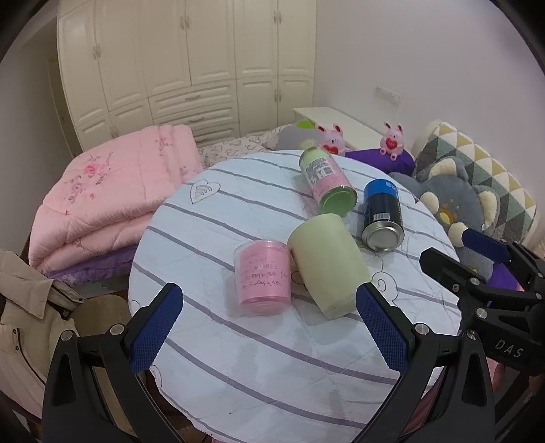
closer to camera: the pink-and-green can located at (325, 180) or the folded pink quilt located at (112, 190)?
pink-and-green can
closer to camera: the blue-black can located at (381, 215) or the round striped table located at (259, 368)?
round striped table
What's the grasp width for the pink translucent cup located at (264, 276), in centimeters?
6.0
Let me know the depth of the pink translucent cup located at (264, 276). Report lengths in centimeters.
20.7
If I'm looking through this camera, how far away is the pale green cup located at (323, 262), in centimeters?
21.0
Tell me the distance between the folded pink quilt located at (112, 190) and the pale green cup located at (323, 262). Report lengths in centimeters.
84.4
